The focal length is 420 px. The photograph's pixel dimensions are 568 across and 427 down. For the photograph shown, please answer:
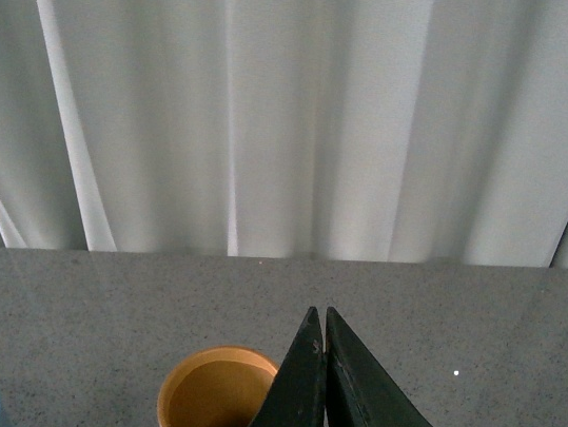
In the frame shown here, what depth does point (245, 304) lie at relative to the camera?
1.656ft

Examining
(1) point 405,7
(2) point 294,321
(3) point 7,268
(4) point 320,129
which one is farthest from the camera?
(3) point 7,268

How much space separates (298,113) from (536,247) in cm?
37.8

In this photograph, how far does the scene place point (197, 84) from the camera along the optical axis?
0.496m

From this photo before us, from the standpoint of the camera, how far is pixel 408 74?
442mm

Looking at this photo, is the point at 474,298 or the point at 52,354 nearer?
the point at 52,354

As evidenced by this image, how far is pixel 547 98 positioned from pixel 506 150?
70 millimetres

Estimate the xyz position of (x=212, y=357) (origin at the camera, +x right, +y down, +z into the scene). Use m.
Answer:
(-0.048, 0.097, 0.277)

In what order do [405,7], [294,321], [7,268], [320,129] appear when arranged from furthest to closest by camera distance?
[7,268] → [320,129] → [294,321] → [405,7]

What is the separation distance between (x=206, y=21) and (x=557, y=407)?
52.6 centimetres

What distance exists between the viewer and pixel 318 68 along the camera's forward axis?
47.2 cm

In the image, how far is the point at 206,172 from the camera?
21.96 inches

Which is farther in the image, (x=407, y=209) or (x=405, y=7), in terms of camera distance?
(x=407, y=209)

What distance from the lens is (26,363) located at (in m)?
0.424

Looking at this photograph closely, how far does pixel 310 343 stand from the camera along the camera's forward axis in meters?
0.083

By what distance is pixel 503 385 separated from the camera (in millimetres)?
415

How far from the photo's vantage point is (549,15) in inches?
17.05

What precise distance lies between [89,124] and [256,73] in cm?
20.1

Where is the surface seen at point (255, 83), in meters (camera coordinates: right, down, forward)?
(-0.031, -0.138, 0.451)

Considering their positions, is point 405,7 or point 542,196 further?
point 542,196

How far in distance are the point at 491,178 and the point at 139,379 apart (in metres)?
0.475

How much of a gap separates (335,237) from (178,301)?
0.227 m

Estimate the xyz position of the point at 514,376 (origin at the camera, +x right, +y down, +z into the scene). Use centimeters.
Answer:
(23.5, 16.7, 42.5)
